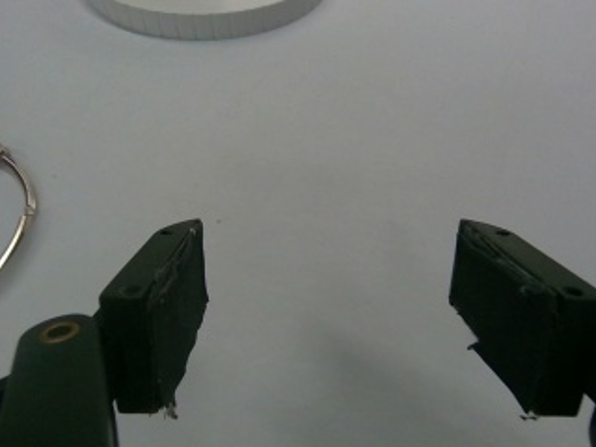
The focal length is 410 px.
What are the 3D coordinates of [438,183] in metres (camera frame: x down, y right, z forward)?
(-0.018, 0.063, 0.182)

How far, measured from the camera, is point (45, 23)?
0.238 metres

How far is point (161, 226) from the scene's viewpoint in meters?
0.162

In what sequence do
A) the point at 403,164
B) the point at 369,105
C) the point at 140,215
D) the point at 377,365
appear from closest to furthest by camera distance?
1. the point at 377,365
2. the point at 140,215
3. the point at 403,164
4. the point at 369,105

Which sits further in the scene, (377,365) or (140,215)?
(140,215)

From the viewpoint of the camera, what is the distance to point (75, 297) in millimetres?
144

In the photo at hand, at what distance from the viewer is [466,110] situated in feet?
0.693

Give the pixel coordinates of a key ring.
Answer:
(28, 211)

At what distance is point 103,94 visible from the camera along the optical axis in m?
0.205

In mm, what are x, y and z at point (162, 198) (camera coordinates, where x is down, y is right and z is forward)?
(-11, -57, 170)

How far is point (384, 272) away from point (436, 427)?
0.055 metres

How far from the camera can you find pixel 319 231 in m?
0.164

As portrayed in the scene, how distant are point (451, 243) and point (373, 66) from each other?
118 millimetres

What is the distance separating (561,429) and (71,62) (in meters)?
0.268

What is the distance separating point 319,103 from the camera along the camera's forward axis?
20.8 centimetres

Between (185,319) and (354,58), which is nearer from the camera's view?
(185,319)

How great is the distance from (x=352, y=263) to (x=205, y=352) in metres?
0.063

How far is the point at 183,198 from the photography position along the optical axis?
171mm
